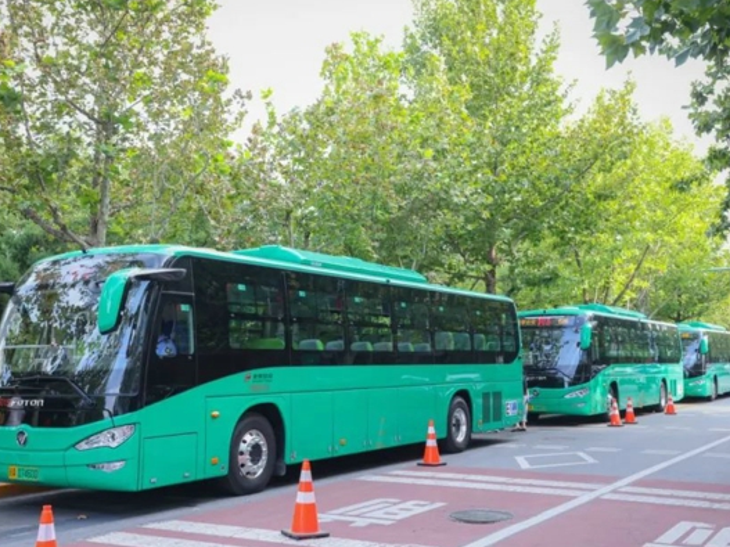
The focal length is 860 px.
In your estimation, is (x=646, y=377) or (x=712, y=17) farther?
(x=646, y=377)

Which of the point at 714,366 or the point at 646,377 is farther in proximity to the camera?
the point at 714,366

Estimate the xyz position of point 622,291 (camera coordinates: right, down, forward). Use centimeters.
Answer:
(1219, 86, 4125)

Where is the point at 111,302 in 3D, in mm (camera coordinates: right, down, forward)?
(-2455, 281, 8286)

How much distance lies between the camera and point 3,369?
32.5 ft

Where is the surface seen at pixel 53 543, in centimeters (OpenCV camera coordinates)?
(-187, 162, 510)

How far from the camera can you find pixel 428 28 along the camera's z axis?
34.3 metres

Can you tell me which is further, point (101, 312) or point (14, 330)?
point (14, 330)

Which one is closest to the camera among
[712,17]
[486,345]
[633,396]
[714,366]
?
[712,17]

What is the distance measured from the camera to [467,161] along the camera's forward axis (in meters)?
25.9

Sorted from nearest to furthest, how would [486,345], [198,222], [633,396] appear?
1. [486,345]
2. [198,222]
3. [633,396]

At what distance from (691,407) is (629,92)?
11981mm

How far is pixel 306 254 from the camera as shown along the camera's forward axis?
12.8 metres

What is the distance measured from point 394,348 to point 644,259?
2992 cm

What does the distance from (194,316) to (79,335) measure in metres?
1.35

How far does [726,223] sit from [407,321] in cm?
801

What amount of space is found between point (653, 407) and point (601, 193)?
8.83 meters

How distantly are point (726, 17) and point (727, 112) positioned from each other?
383 inches

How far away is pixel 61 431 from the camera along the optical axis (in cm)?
921

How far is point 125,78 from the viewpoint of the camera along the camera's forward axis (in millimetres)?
15437

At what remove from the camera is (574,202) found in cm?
2805

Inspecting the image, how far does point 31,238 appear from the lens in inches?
918

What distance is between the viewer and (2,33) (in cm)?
1434
